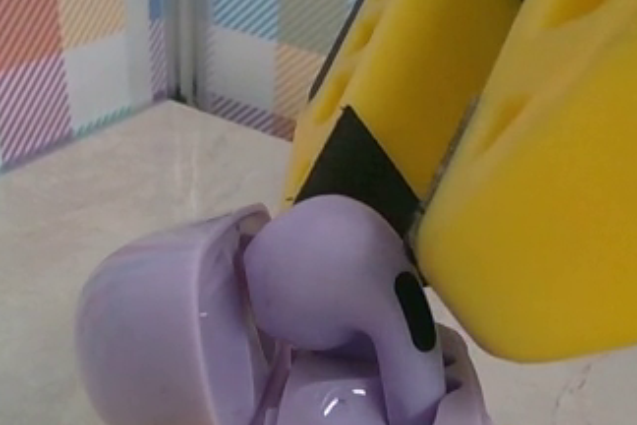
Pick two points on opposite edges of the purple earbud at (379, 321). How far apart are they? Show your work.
Real size ≈ 2.1 cm
Opposite edges: (266, 228), (442, 373)
Size in pixels = √((442 − 266)² + (373 − 228)²) = 228 px
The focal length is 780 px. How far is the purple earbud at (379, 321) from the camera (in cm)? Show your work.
Depth = focal length × real size / size in pixels = 780 × 2.1 / 228 = 7.2 cm
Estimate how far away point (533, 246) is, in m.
0.062
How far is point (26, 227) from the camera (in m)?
0.635
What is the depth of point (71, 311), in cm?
55.1
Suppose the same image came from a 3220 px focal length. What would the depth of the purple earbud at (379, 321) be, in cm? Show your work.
Depth = focal length × real size / size in pixels = 3220 × 2.1 / 228 = 29.7 cm
